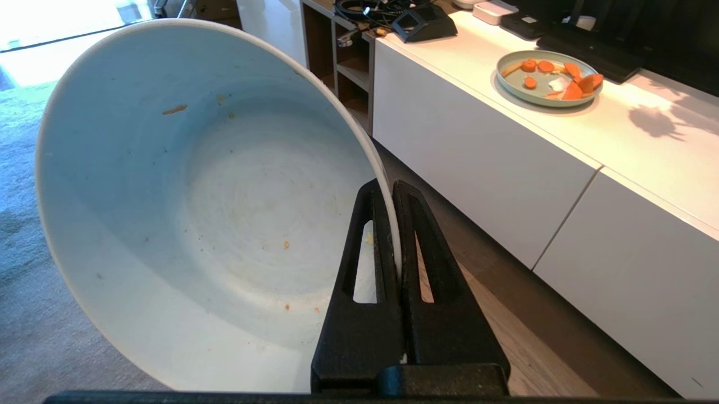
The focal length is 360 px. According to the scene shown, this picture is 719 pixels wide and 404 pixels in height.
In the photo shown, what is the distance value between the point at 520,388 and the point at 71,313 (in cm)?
101.1

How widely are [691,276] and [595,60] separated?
1.586 ft

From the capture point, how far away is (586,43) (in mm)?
806

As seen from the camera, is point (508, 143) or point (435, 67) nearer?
point (508, 143)

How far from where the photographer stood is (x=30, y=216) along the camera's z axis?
102.8 centimetres

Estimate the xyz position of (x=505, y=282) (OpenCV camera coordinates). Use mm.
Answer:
(358, 198, 886)

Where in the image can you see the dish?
(214, 214)

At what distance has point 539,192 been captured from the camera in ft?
2.191

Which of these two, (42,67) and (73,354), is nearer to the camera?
(73,354)

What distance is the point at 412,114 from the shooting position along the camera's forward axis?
0.885 meters

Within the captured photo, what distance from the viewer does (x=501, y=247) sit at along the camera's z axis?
951 millimetres

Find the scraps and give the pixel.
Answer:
[174,109]

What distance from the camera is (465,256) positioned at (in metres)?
0.937

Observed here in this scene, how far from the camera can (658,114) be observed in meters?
0.661

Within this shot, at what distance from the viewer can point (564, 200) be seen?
2.071 feet

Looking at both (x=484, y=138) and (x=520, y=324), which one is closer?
(x=484, y=138)

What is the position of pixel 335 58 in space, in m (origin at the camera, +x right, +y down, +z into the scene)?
(-0.076, -0.428, 1.068)

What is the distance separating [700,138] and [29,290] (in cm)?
144.6

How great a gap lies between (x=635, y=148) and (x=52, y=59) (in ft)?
7.278
